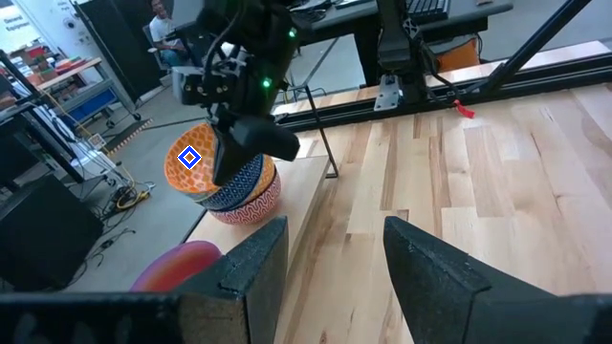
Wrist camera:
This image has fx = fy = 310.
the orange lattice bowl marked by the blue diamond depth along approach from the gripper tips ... 30.6 centimetres
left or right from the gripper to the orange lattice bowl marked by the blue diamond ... left
